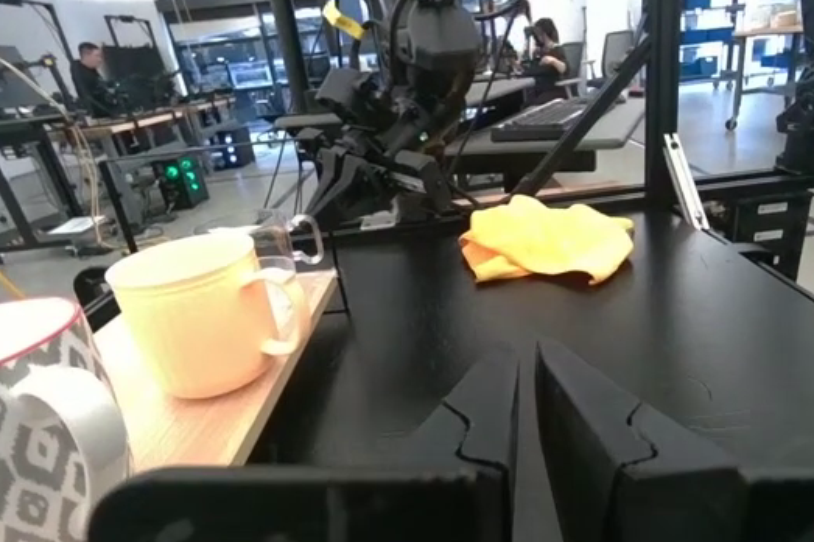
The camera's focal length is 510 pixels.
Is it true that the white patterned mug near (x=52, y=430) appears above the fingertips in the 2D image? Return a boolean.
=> False.
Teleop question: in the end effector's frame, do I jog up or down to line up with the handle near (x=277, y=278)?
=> Down.
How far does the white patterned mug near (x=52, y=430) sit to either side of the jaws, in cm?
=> Left: 17.6 centimeters.
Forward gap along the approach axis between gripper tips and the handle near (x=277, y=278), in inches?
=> 7.4 inches.
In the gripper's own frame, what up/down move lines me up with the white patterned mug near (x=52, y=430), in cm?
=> Down: 6.6 centimeters.
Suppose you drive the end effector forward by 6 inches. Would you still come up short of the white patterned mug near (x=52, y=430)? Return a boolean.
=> False
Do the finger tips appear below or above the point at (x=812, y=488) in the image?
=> Above.
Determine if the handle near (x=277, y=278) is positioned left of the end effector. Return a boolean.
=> True
